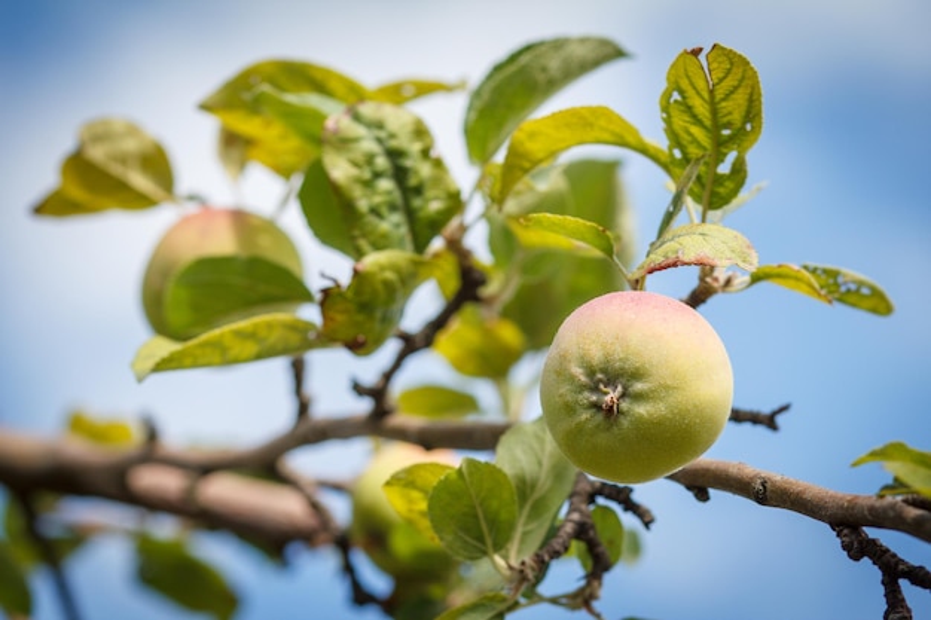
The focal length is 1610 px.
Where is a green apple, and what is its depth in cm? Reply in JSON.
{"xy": [635, 387], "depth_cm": 49.9}
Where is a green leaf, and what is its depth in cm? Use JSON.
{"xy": [229, 345], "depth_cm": 60.4}
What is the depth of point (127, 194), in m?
0.790
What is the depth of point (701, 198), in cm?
59.0
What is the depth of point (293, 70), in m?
0.701
